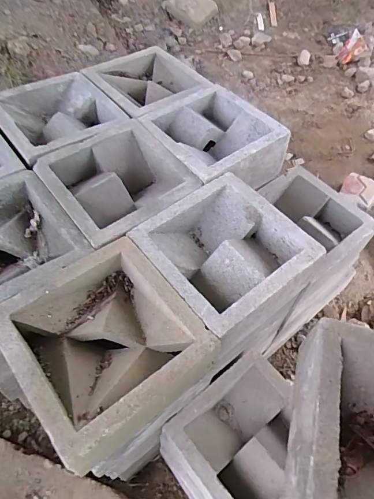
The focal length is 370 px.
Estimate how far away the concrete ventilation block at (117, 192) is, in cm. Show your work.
Edge pixels: (65, 211), (166, 148)
Actual size ≈ 19.2 cm
Size in the image = √((166 − 65)² + (211 − 148)²) = 119 px
Distance = focal length × actual size / size in the image = 370 × 19.2 / 119 = 59.7 cm
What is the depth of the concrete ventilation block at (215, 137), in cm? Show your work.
Edge pixels: (155, 109), (268, 182)
Actual size ≈ 24.9 cm
Size in the image = √((268 − 155)² + (182 − 109)²) = 135 px
Distance = focal length × actual size / size in the image = 370 × 24.9 / 135 = 68.2 cm
